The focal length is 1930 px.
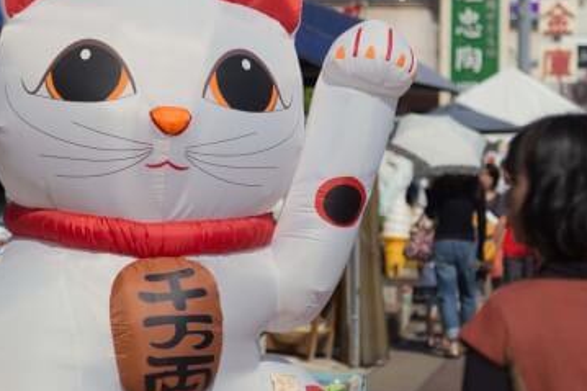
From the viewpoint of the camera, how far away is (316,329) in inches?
551

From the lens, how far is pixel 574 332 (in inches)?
145

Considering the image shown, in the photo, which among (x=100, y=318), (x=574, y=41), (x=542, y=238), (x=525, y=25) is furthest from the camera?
(x=574, y=41)

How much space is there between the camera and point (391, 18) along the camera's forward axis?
37102mm

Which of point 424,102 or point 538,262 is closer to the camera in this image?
point 538,262

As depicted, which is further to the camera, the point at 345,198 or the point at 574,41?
the point at 574,41

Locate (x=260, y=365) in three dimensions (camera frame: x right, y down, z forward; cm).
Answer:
(-11, 55, 628)

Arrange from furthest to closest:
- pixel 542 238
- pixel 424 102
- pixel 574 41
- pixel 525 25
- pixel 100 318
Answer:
1. pixel 574 41
2. pixel 424 102
3. pixel 525 25
4. pixel 100 318
5. pixel 542 238

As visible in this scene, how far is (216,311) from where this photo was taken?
6029 mm

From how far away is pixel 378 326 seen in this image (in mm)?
15366

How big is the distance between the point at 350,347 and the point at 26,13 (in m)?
8.87

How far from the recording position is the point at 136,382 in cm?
589

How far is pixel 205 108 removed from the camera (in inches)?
238

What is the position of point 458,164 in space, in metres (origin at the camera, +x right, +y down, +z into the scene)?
(1.39, -0.26, 16.27)

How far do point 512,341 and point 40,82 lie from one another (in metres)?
2.74

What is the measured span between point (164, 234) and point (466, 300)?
34.9 feet

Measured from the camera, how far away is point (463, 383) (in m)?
3.74

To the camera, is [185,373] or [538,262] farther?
[185,373]

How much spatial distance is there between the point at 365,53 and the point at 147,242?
1.09 meters

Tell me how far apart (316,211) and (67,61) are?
102cm

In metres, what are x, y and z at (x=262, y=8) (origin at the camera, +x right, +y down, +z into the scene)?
(-0.10, -0.62, 6.47)

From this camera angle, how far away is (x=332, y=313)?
14.7 m

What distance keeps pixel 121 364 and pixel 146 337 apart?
0.11 metres
